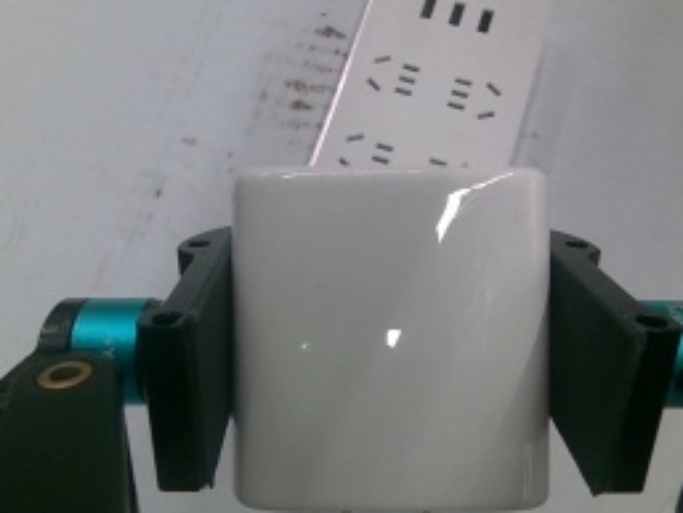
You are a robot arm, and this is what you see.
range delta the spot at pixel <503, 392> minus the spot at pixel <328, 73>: -22.0 cm.
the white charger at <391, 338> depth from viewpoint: 8.7 cm.
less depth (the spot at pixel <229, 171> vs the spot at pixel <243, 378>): The spot at pixel <243, 378>.
